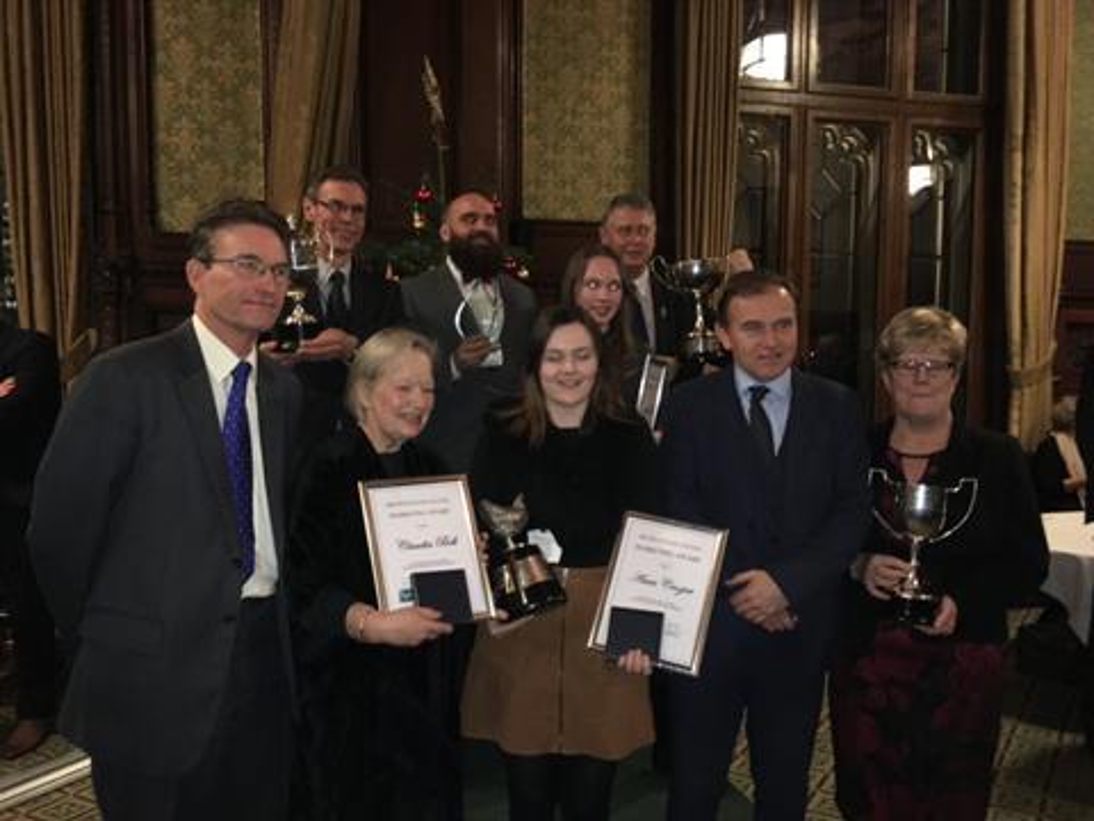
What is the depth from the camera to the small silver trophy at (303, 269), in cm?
288.7
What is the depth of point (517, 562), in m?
2.256
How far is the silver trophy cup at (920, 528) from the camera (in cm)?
242.4
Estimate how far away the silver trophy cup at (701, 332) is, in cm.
362.3
